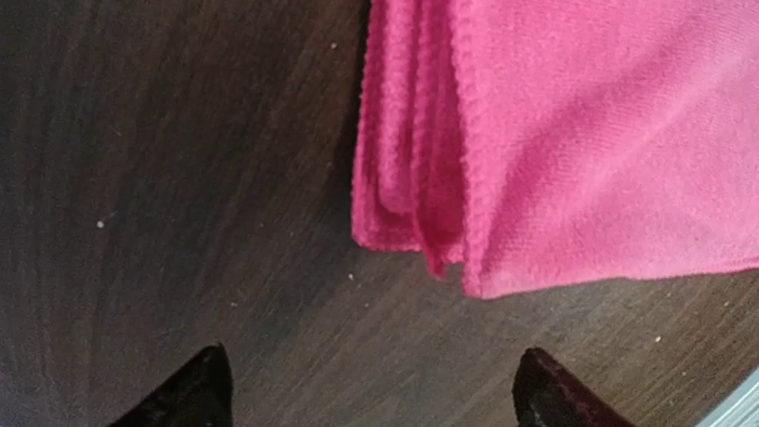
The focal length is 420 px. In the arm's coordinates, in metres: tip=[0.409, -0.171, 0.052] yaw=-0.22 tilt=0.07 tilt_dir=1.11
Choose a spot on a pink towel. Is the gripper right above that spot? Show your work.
Pink towel: pixel (560, 134)
Going straight down, the gripper lands at: (372, 267)
Gap right in the picture: about 0.051 m
Gap up in the picture: about 0.050 m
Picture right, in the arm's axes = (cos(yaw), sin(yaw)) = (cos(-0.22), sin(-0.22)) = (0.976, -0.218)
Picture up, in the arm's axes = (-sin(yaw), cos(yaw)) = (0.218, 0.976)
Move = gap right * picture right + gap up * picture up = 0.051 * (0.976, -0.218) + 0.050 * (0.218, 0.976) = (0.061, 0.038) m
Target = tip + move = (0.409, -0.171) + (0.061, 0.038) = (0.470, -0.133) m
Distance to move = sqrt(0.061^2 + 0.038^2) = 0.072 m
Lined up (within 0.02 m)? 0.072 >= 0.02, so no
